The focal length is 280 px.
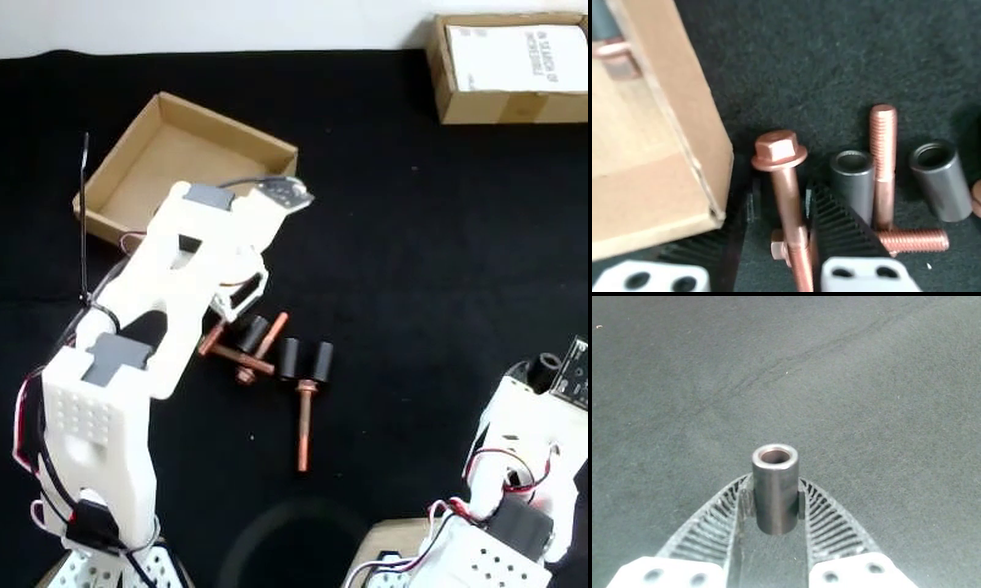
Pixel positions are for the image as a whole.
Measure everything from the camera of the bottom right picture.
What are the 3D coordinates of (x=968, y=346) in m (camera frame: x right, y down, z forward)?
(0.180, -0.090, 0.270)

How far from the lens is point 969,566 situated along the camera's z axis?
0.553ft

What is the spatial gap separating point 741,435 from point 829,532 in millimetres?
135

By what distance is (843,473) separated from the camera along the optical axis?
0.199 m

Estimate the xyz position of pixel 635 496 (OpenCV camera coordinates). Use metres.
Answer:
(-0.100, 0.039, 0.186)

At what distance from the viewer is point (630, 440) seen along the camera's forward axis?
0.684 feet

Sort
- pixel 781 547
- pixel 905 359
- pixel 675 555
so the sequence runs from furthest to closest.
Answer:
pixel 905 359 → pixel 781 547 → pixel 675 555

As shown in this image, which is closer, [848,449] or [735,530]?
[735,530]

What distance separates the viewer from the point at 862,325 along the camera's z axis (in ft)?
0.925

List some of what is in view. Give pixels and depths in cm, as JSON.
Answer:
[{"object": "dark held sleeve", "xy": [776, 490], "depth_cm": 10.9}]

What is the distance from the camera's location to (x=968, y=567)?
16.8 cm

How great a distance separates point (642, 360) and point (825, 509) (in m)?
0.228

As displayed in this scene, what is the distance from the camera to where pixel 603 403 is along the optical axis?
0.738 ft

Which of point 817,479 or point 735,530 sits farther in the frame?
point 817,479

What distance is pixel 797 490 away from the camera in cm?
11.7

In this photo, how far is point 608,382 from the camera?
0.237 metres

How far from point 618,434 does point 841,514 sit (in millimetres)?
186

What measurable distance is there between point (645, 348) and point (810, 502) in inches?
9.17
